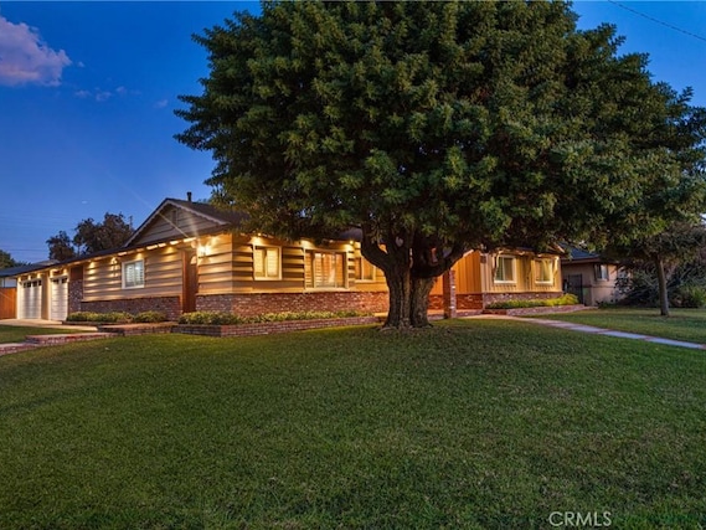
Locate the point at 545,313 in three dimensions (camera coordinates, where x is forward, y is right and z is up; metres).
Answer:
(19.20, 7.97, -2.01)

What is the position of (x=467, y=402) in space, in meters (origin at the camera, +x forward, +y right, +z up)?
(5.31, 1.31, -1.59)

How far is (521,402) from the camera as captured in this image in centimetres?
529

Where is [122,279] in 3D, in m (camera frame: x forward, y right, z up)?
(18.39, -9.45, -0.61)

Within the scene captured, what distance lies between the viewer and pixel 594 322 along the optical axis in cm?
1407

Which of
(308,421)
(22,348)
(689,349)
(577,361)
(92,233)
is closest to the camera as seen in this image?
(308,421)

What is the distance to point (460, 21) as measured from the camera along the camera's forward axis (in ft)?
26.4

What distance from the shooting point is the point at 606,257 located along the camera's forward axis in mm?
22654

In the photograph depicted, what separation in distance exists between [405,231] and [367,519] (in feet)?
24.0

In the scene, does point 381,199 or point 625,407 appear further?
point 381,199

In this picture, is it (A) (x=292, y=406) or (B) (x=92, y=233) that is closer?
(A) (x=292, y=406)

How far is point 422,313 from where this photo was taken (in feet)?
35.9

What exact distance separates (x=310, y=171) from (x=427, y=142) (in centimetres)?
196

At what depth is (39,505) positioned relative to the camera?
321 cm

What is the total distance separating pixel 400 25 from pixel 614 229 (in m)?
5.07

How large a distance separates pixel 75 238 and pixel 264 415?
38.7m

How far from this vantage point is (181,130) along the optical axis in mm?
10435

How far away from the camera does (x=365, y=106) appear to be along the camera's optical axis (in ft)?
23.4

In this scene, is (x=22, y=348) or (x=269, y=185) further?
(x=22, y=348)

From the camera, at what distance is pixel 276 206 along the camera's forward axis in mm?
9706

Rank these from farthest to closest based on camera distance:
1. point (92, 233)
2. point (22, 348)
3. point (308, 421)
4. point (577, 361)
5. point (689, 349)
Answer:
point (92, 233) → point (22, 348) → point (689, 349) → point (577, 361) → point (308, 421)

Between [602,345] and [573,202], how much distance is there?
3069 mm

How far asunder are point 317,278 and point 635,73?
10442 millimetres
